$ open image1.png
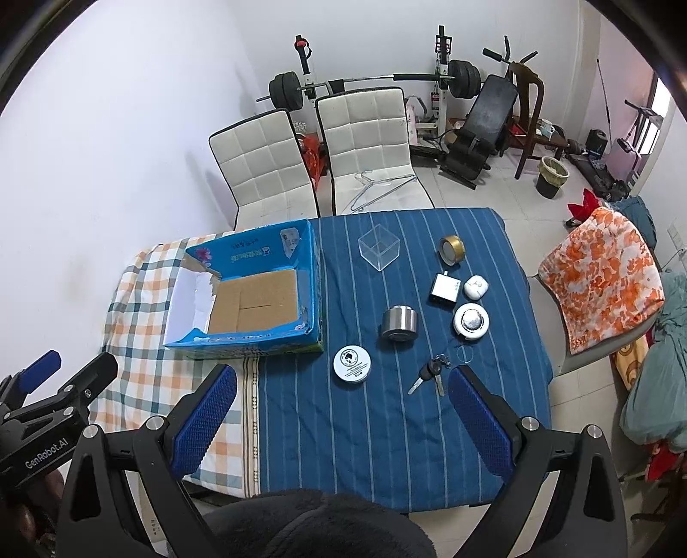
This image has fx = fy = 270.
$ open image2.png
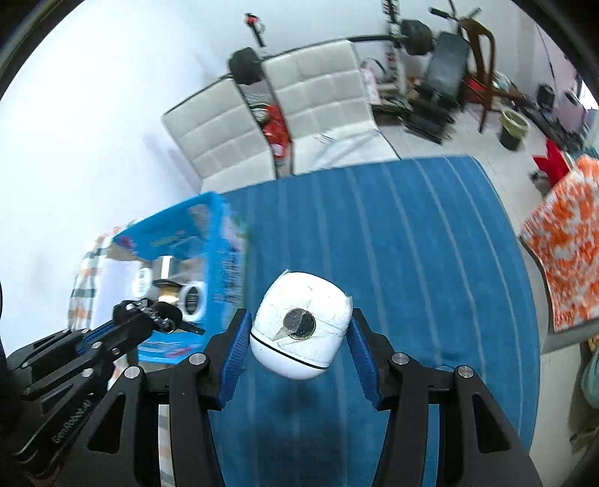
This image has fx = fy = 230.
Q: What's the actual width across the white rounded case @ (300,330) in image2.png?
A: Looks like 0.044 m.
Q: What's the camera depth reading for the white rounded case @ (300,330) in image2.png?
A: I'd say 0.104 m.
